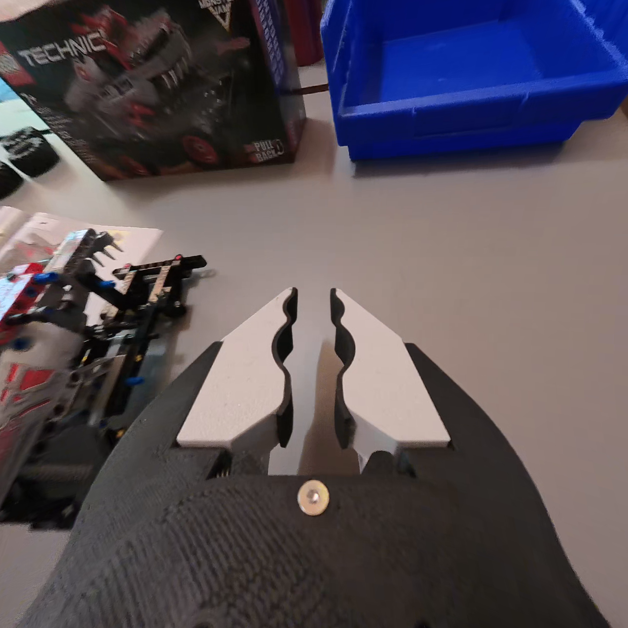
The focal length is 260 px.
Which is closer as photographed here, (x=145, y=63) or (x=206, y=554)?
(x=206, y=554)

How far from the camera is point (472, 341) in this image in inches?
6.48

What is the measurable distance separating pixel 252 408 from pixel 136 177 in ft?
1.270

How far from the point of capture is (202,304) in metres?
0.218

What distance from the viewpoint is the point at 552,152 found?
0.736 ft

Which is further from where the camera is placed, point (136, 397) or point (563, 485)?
point (136, 397)

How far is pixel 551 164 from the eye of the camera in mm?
219

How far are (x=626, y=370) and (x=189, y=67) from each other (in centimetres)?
37.0

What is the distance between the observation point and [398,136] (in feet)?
0.742

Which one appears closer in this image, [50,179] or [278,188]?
[278,188]

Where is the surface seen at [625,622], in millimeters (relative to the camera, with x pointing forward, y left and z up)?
(103, -122, -121)

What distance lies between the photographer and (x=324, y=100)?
33.8 centimetres

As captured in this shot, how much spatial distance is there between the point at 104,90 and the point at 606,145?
444 millimetres

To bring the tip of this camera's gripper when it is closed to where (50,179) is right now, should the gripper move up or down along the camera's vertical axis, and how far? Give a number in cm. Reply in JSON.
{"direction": "up", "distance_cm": 17.6}

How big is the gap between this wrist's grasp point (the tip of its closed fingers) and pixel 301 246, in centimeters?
8.8

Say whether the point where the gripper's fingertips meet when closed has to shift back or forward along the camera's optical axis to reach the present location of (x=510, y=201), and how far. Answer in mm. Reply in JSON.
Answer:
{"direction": "forward", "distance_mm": 57}

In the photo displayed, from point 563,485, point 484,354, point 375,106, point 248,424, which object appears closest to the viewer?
point 248,424

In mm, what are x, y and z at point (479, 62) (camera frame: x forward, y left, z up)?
(305, -192, 290)

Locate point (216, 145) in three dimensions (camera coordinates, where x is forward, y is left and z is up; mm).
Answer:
(279, 103, 179)

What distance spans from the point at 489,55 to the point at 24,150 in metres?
0.637

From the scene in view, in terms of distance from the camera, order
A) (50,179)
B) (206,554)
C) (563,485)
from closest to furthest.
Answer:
(206,554)
(563,485)
(50,179)

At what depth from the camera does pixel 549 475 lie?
0.128 meters

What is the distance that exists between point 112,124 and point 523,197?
1.298ft

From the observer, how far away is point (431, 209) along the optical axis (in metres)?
0.221

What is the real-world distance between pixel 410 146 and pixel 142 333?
0.272m

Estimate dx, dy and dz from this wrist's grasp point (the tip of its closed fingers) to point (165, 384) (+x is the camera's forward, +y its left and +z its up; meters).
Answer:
(0.037, 0.107, -0.065)

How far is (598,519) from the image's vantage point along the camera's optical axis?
0.118 meters
